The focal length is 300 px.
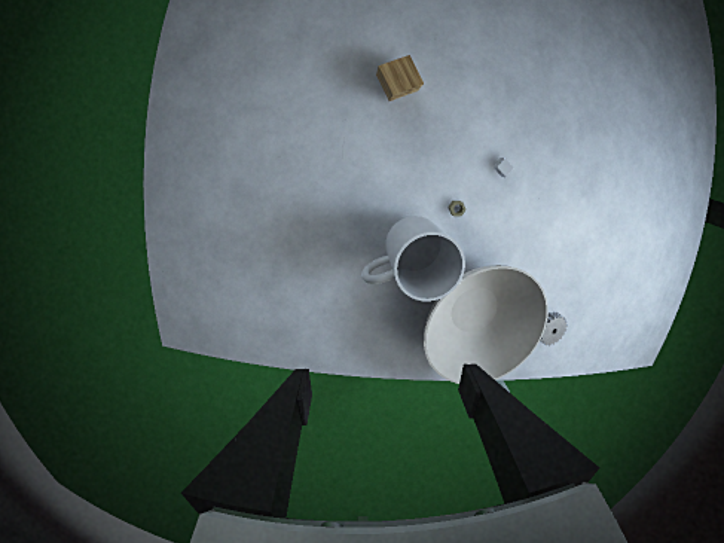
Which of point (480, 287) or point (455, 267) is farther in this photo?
point (480, 287)

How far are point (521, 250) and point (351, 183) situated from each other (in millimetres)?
260

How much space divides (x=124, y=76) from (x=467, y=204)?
4.355 ft

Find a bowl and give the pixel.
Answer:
(486, 323)

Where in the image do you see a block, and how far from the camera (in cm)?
(399, 78), 28.6 cm

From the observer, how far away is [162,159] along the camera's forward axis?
0.34 metres

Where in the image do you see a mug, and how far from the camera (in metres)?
(419, 261), 0.398 metres

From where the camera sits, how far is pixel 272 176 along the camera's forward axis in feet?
1.18

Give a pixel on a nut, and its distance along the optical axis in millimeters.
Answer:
(461,210), 372 millimeters

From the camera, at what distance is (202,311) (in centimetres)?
42.3

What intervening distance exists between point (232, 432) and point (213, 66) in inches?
64.15

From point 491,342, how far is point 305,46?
0.49m

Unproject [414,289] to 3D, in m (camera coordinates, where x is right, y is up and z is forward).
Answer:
(0.059, -0.020, 0.340)

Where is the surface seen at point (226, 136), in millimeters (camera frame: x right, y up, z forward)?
(-174, 174, 337)

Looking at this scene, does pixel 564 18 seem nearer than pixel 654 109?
Yes

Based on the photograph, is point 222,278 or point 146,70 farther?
point 146,70

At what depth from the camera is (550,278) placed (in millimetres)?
418

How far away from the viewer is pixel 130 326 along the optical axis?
113.3 cm

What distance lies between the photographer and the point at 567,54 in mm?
294

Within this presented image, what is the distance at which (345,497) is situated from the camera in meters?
1.62

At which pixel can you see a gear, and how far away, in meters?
(553, 329), 0.431 meters

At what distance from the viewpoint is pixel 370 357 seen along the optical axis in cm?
45.6
